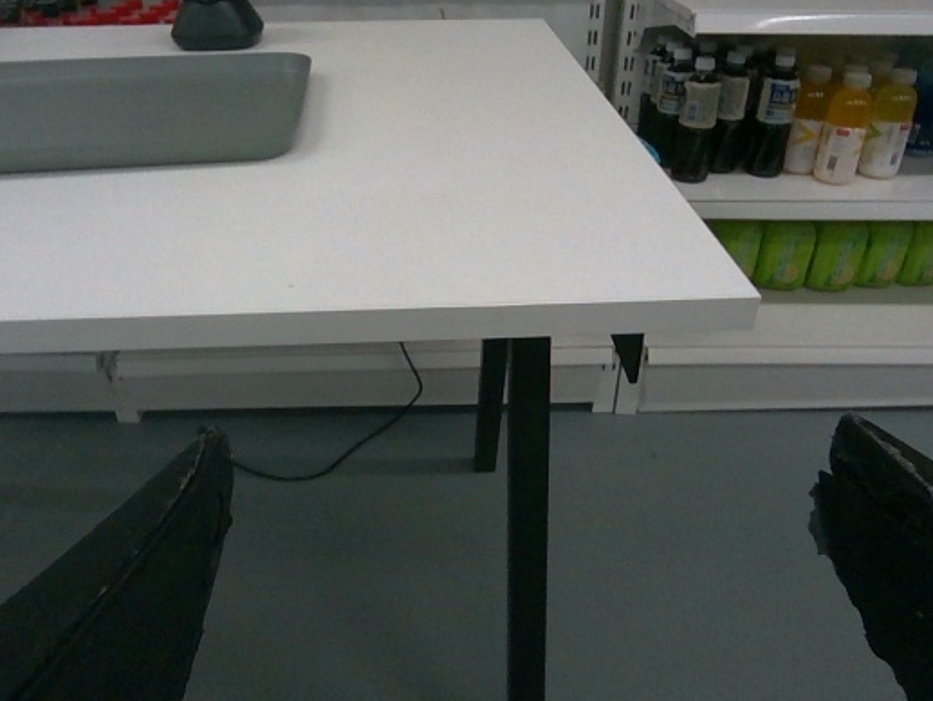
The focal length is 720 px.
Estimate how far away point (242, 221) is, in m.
0.438
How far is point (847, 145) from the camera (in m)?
1.224
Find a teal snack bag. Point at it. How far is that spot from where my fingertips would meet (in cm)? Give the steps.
Where the fingertips would meet: at (519, 444), depth ≈ 10.1 cm
Teal snack bag: at (789, 241), depth ≈ 139.4 cm
Forward = object depth - fingertip depth = 139.4 - 10.1 = 129.3 cm
Right of the fingertips ≈ 64.3 cm
Down from the fingertips ≈ -10.3 cm
Straight-line distance = √(forward² + right² + down²) = √(129.3² + 64.3² + (-10.3)²) = 144.8 cm
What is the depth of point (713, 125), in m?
1.280
